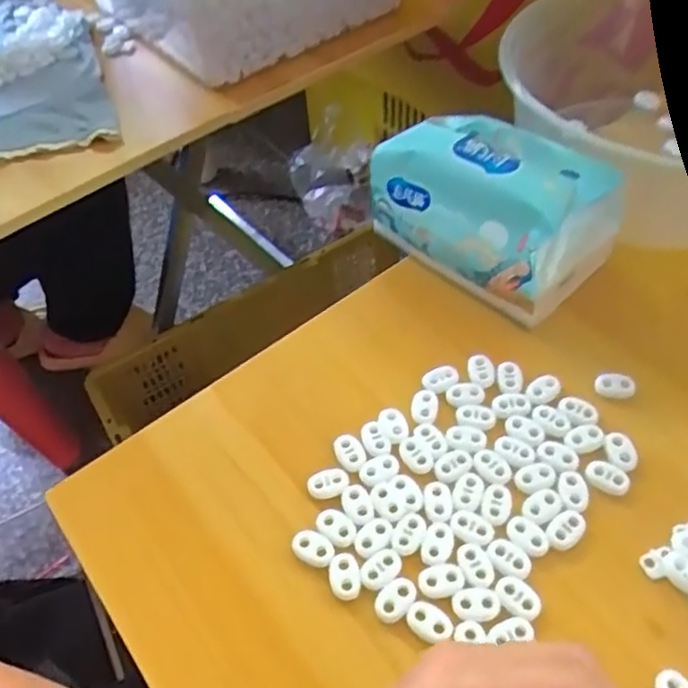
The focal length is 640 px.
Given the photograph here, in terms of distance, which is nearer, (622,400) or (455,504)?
(455,504)

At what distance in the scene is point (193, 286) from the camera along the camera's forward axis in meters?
1.188

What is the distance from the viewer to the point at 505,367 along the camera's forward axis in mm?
388

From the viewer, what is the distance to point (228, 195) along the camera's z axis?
1357mm

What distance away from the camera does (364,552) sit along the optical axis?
1.076 feet

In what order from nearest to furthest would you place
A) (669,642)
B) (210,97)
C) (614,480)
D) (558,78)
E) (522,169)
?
(669,642) < (614,480) < (522,169) < (210,97) < (558,78)

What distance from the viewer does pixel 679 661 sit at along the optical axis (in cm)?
29.8

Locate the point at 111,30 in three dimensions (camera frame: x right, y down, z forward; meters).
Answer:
(-0.240, -0.324, 0.665)

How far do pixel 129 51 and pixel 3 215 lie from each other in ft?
0.810

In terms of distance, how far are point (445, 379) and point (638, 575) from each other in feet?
0.470

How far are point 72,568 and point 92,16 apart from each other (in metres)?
0.688

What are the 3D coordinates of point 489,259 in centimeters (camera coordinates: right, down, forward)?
(9.0, -5.2, 39.9)

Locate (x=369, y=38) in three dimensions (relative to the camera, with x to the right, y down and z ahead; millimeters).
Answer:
(26, -309, 651)

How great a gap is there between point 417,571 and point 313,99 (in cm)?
97.1

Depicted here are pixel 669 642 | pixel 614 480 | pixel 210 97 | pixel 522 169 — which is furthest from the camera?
pixel 210 97

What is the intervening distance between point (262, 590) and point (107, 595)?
8.1 centimetres

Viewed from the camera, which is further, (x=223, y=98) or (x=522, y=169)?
(x=223, y=98)

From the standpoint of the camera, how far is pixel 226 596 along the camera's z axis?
32.5 centimetres

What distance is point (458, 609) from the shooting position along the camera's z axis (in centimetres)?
30.9

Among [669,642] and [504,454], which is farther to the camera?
[504,454]

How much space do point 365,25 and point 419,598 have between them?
0.559 m

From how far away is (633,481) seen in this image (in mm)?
343

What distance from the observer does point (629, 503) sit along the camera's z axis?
1.106 ft
